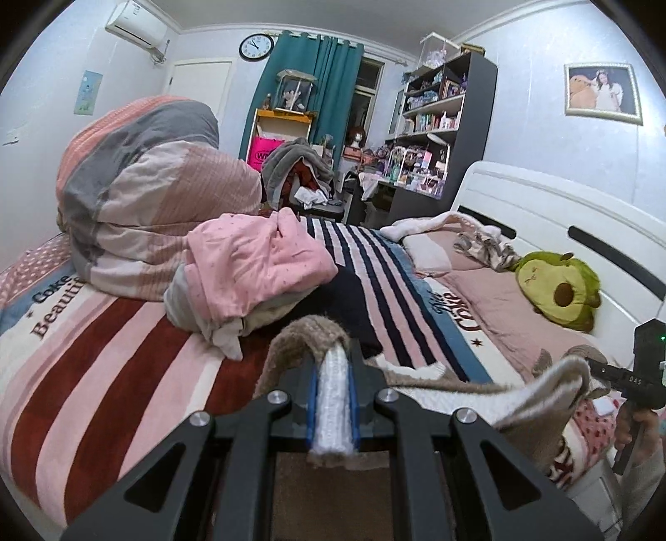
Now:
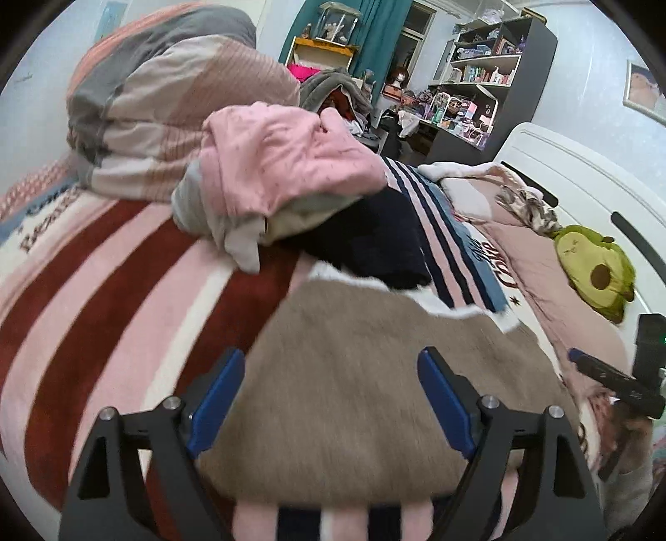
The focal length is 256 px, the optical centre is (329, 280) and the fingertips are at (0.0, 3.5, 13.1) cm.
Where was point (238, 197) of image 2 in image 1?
[218, 306]
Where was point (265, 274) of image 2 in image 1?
[247, 359]
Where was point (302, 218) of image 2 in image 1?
[271, 312]
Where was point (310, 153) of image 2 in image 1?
[269, 260]
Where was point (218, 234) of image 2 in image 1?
[206, 332]
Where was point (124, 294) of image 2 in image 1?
[140, 378]
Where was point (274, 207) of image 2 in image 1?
[247, 311]
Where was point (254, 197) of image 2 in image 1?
[230, 303]
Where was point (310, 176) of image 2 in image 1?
[270, 282]
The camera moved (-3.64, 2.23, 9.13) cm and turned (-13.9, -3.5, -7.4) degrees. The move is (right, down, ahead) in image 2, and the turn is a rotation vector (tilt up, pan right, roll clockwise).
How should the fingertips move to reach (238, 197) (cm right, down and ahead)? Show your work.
Match in image 1: (218, 306)
Lens distortion: too large to triangulate
Estimated depth ≈ 25.5 cm
Right of the camera ≈ -10.0 cm
Down from the camera ≈ -9.1 cm
From the fingertips = (right, down, depth) - fingertips = (-10.0, -9.1, 25.5) - (0.0, 3.5, 13.1) = (-10.0, -12.6, 12.4) cm
Would closing now pinch that exact spot? no
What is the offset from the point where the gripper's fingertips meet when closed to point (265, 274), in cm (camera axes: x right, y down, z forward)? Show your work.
Match in image 1: (247, 359)
Lens distortion: too large to triangulate
Estimated depth ≈ 31.6 cm
Right of the camera ≈ -8.1 cm
Down from the camera ≈ -0.7 cm
From the fingertips = (right, down, depth) - fingertips = (-8.1, -0.7, 31.6) - (0.0, 3.5, 13.1) = (-8.1, -4.2, 18.5) cm
Would closing now pinch that exact spot? no
